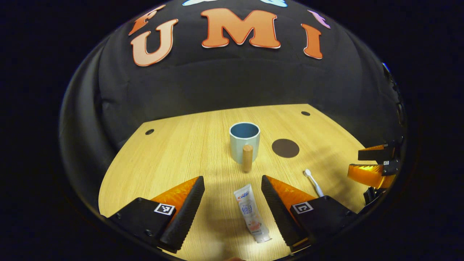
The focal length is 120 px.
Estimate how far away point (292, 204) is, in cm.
7.0
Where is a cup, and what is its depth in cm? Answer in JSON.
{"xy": [244, 131], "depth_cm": 34.2}
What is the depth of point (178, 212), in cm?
6.2
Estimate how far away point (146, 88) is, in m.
0.482
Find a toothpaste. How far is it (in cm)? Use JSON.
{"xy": [247, 201], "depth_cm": 19.5}
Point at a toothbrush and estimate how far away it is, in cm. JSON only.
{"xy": [306, 172], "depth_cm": 24.5}
